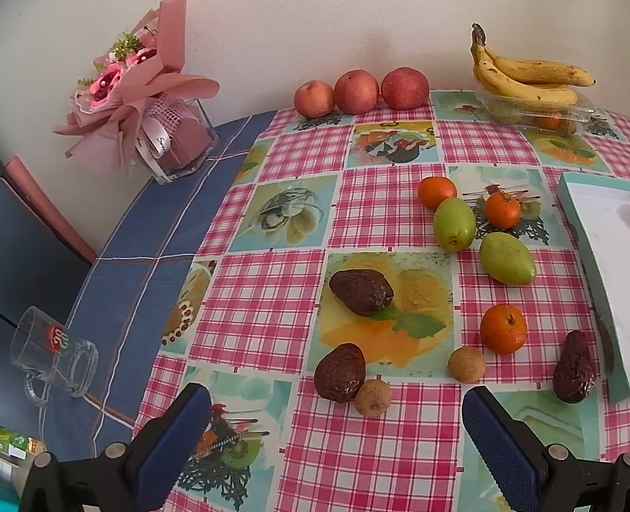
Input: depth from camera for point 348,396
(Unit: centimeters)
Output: 18.4 centimeters
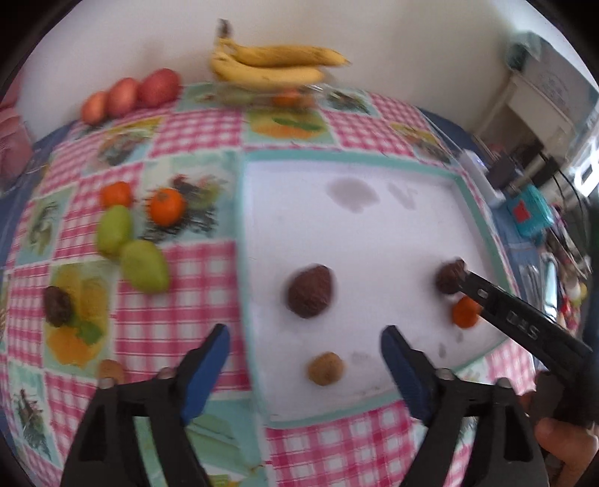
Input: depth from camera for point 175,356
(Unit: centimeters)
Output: 14.8 centimeters
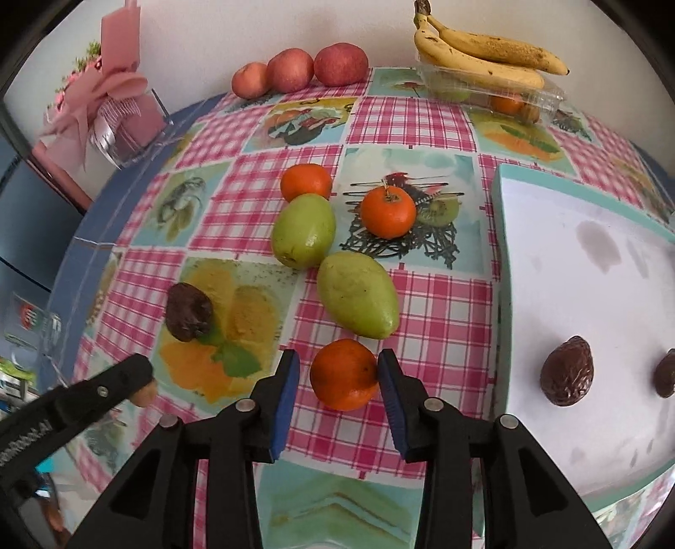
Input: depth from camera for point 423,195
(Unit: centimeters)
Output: 18.1 centimeters
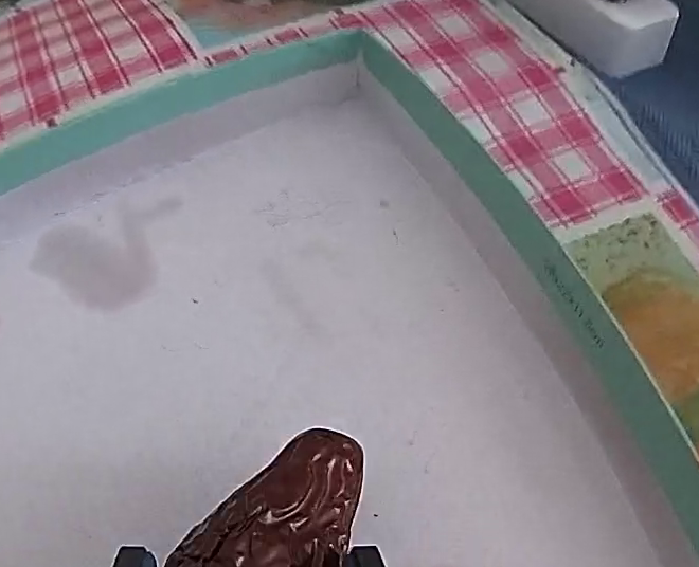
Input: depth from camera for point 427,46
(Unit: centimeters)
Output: 24.7 centimeters
